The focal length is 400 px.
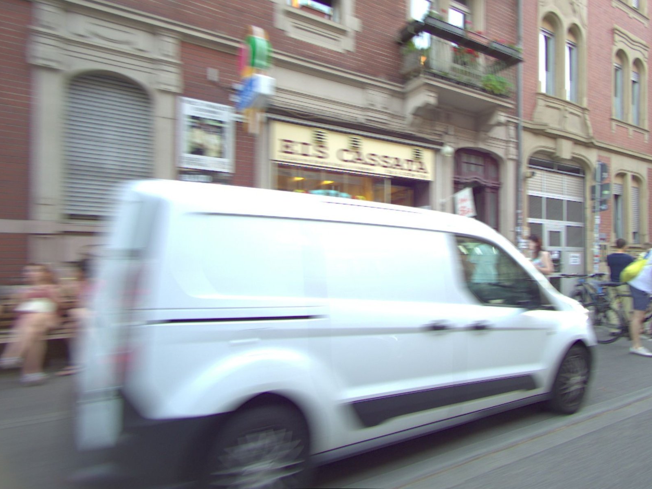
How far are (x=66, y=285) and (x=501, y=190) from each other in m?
8.78

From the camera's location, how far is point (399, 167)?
7853 mm

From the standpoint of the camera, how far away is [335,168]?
7188 mm

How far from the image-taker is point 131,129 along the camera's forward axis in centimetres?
586

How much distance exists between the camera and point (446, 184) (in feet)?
27.8

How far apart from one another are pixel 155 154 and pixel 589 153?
11457mm

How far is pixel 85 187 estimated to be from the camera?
5.52m

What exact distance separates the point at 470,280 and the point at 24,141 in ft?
17.9

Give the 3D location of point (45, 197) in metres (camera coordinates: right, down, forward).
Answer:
(-3.50, -0.56, 5.14)

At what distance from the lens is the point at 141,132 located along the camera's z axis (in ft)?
19.4

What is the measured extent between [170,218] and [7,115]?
14.7ft

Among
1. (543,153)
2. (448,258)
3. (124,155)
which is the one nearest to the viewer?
(448,258)

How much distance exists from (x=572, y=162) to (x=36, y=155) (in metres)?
12.3

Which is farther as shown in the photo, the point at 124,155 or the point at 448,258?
the point at 124,155

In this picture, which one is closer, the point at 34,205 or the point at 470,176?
the point at 34,205

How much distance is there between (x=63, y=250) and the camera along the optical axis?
207 inches

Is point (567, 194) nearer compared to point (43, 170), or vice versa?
point (43, 170)

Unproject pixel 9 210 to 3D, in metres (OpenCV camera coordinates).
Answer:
(-3.86, -0.40, 5.02)

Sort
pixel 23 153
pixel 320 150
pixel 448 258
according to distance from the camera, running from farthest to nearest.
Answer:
pixel 320 150, pixel 23 153, pixel 448 258

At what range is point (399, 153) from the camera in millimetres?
7896

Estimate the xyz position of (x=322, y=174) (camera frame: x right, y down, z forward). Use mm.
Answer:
(-68, -1334, 7937)

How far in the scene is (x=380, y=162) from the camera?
7.61 metres

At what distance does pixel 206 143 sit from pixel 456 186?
17.9 ft
